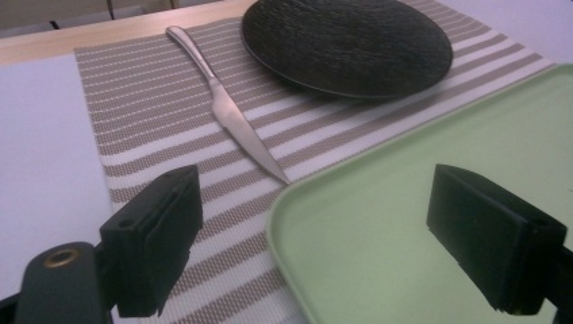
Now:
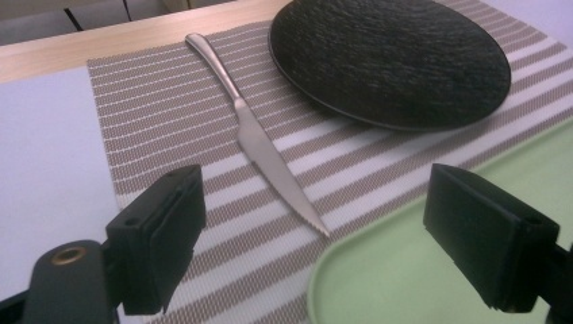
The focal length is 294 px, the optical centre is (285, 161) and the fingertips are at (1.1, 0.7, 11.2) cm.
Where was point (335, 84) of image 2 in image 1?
[300, 65]
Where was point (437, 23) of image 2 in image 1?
[393, 16]
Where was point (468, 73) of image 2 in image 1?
[418, 56]
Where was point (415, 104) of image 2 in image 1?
[370, 80]
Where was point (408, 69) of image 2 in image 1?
[366, 53]
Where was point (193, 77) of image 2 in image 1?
[173, 62]
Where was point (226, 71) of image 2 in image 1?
[202, 56]
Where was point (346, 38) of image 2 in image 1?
[312, 29]
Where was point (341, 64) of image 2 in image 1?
[306, 49]
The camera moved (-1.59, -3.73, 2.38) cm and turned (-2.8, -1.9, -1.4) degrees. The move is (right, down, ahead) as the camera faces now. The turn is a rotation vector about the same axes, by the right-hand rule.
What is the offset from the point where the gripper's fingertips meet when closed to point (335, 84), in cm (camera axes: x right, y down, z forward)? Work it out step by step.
Same point in image 1: (300, 65)
Lens distortion: small
Without the rotation = (300, 65) rotated by (2.8, 1.9, 1.4) degrees = (313, 49)
Parallax in y = 49 - 84 = -35 px
Pixels from centre = 49 - 161 = -112 px
Depth = (focal length × move down - pixels from centre × move ahead) / parallax = (294 × (-3.73) - (-112) × 2.38) / (-35) = (-1096.62 - (-266.56)) / (-35) = -830.06 / (-35) = 23.7 cm
Right of the camera = (x - centre x) × depth / focal length = (335 - 285) × 23.7 / 294 = 4.0 cm
Down from the camera = (y - centre y) × depth / focal length = (84 - 161) × 23.7 / 294 = -6.2 cm
Offset = (right, down, depth) - fingertips = (4.0, -6.2, 23.7) - (1.1, 0.7, 11.2) = (2.9, -6.9, 12.5) cm
Between the fingers? no
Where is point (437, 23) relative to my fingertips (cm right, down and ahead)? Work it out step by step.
Same point in image 1: (393, 16)
Lens distortion: small
Without the rotation = (393, 16) rotated by (2.8, 1.9, 1.4) degrees = (411, -1)
Parallax in x = 411 - 437 = -26 px
Pixels from centre = 411 - 285 = 126 px
Depth = (focal length × move right - pixels from centre × move ahead) / parallax = (294 × (-1.59) - 126 × 2.38) / (-26) = (-467.46 - 299.88) / (-26) = -767.34 / (-26) = 29.5 cm
Right of the camera ≈ 15.4 cm
Down from the camera ≈ -14.0 cm
Offset = (right, down, depth) - fingertips = (15.4, -14.0, 29.5) - (1.1, 0.7, 11.2) = (14.3, -14.7, 18.3) cm
Between the fingers? no
